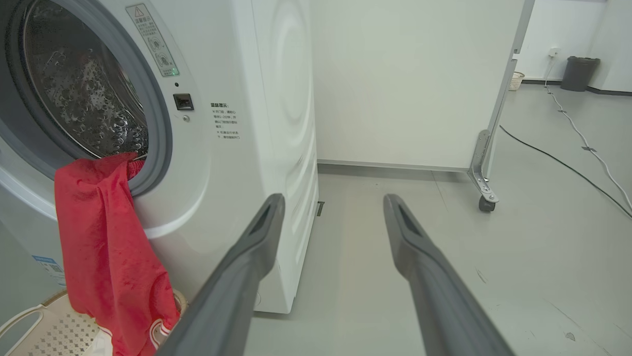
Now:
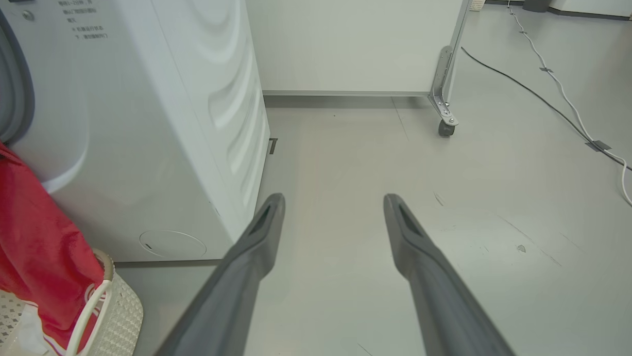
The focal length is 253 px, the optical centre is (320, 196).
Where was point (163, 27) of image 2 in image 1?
[270, 130]
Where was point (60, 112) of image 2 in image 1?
[183, 181]
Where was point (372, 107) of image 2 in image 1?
[413, 178]
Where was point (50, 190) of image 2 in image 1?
[153, 235]
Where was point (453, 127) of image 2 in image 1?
[493, 203]
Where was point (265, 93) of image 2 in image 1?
[318, 161]
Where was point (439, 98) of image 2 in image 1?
[478, 174]
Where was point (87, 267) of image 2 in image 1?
[164, 304]
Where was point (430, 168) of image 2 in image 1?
[472, 242]
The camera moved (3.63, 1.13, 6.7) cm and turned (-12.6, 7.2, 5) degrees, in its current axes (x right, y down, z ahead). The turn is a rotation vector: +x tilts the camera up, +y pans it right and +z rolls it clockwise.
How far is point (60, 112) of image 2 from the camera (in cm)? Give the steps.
In image 1: (183, 181)
Lens distortion: too large to triangulate
Estimated depth ≈ 28.2 cm
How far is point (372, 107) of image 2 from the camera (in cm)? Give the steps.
In image 1: (413, 178)
Lens distortion: small
Corrected for the turn = (413, 178) rotated by (12.6, -7.2, -5) degrees = (377, 115)
Shift in y = 115 - 107 = 8 px, too small to triangulate
Estimated depth ≈ 98.1 cm
